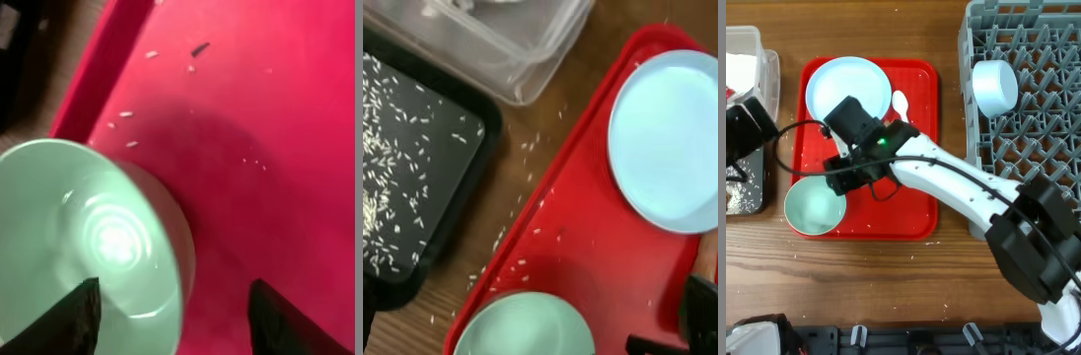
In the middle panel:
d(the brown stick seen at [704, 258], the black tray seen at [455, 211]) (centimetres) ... 26.0
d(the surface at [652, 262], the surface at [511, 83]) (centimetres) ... 23.1
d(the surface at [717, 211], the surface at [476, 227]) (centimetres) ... 25.2
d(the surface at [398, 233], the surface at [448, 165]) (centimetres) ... 7.3
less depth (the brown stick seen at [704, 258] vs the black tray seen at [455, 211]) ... black tray
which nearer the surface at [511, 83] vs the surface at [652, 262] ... surface at [511, 83]
